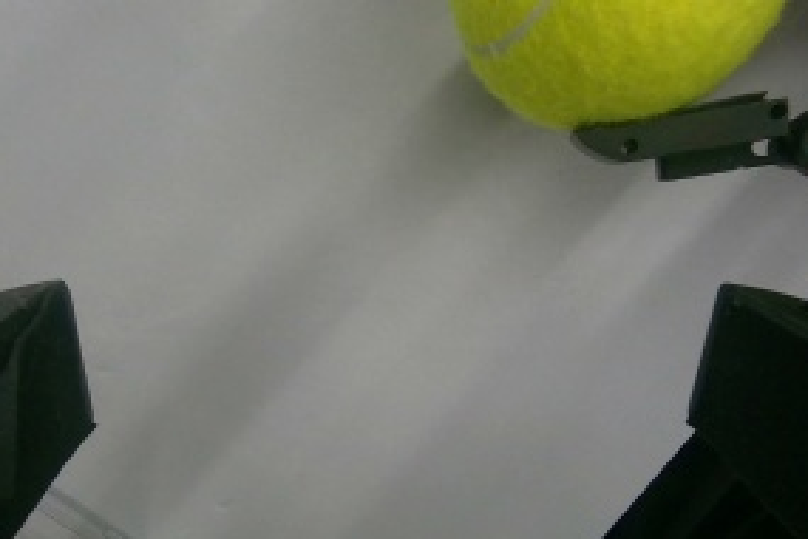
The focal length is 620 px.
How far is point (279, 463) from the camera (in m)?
0.195
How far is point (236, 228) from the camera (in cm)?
18.2
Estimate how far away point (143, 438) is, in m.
0.187
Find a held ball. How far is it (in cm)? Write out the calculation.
Position in the image: (613, 49)
Edges: (469, 65), (741, 65)
Size in pixels = 741 - 469 = 272 px
Real size ≈ 5.1 cm
Depth = focal length · real size / size in pixels = 620 · 5.1 / 272 = 11.6 cm
